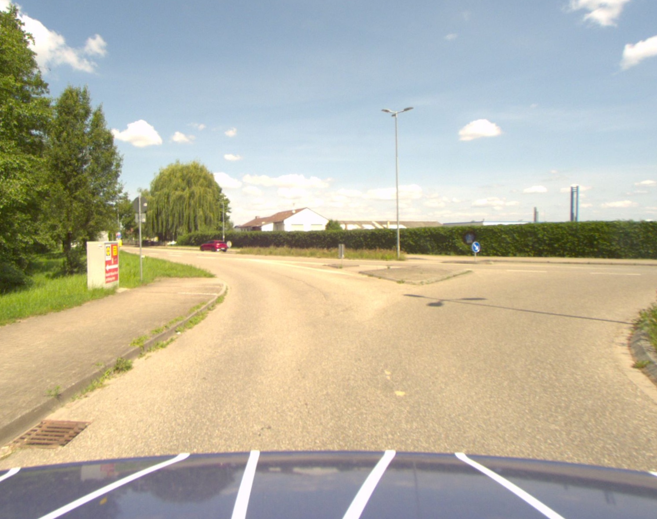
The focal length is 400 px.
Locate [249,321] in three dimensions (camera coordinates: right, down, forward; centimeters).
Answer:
(-186, 138, 881)

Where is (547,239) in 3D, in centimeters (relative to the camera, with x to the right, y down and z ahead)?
(1498, -143, 3196)

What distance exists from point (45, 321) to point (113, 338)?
2039 millimetres

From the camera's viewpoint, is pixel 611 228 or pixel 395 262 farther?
pixel 611 228

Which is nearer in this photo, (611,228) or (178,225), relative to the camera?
(611,228)

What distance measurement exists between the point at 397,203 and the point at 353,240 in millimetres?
12711

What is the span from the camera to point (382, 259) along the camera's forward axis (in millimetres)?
28373

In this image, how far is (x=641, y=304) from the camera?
426 inches

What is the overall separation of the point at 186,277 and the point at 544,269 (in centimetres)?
1679

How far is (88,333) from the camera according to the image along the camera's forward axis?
21.3 ft

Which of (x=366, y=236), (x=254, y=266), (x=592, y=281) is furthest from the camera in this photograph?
(x=366, y=236)

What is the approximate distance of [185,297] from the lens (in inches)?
442

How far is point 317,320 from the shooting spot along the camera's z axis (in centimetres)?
864

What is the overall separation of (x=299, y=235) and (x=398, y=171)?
19.6 meters

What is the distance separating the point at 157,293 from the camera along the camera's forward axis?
11.5 metres

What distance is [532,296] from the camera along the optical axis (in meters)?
12.3

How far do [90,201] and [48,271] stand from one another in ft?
35.9

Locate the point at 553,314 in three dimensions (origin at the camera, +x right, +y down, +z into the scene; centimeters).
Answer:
(447, 113, 932)

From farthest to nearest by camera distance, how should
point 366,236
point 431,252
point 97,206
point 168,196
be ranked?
point 168,196 > point 366,236 > point 431,252 > point 97,206

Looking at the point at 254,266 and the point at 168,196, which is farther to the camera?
the point at 168,196

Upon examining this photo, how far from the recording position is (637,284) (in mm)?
14836

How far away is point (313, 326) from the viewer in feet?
26.3

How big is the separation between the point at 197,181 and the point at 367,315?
227 feet
